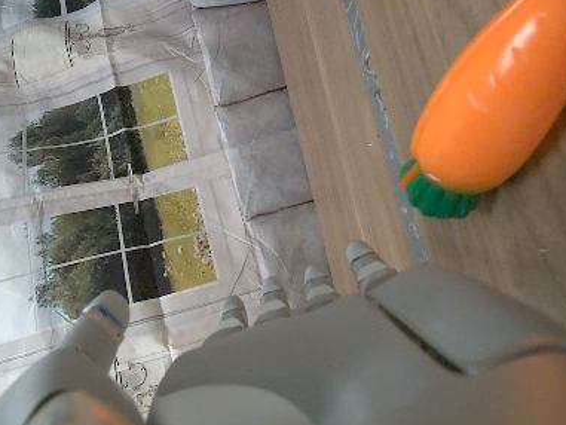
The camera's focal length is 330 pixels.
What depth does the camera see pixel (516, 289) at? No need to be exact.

7 in

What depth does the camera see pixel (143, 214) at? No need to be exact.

19 in

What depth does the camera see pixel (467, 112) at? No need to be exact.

5 in

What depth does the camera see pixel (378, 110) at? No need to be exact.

11 in

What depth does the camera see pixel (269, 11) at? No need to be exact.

23 in

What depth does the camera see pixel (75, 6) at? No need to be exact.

23 in

